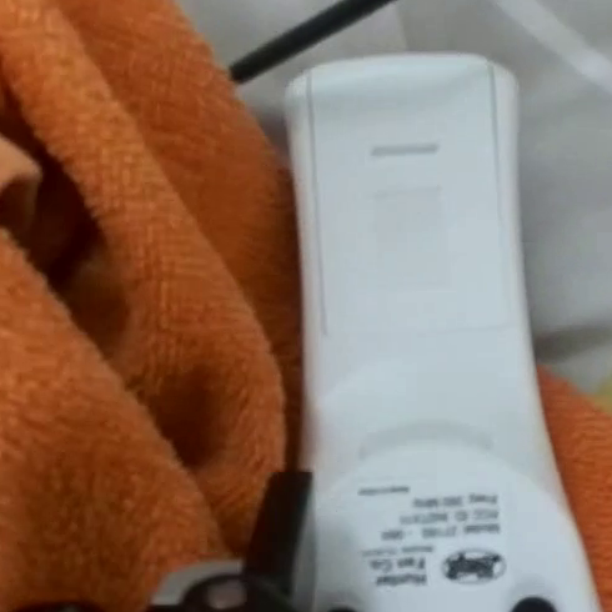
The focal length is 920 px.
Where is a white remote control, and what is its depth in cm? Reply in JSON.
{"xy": [452, 562], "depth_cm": 15.8}
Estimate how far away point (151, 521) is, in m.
0.140
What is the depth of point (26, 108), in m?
0.152
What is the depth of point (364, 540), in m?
0.159
